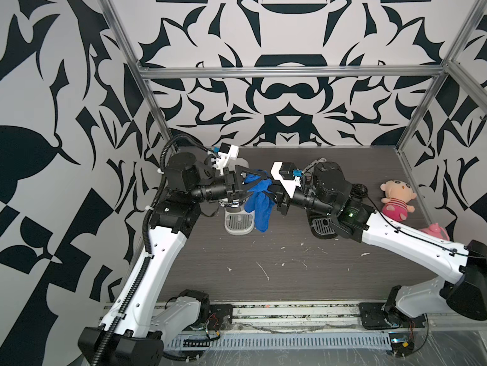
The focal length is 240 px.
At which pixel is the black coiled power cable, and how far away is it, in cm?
(358, 191), 102.5 cm
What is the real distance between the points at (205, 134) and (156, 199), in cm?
72.7
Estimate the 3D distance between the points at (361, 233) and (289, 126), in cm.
75.4
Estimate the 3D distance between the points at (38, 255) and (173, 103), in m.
0.72
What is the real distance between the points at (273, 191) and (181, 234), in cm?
21.3
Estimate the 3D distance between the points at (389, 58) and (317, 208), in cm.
72.2
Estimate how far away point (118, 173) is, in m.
0.85
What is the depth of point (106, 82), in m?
0.77
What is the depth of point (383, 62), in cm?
93.1
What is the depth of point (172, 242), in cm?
45.4
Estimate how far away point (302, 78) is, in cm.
98.0
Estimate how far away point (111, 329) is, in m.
0.37
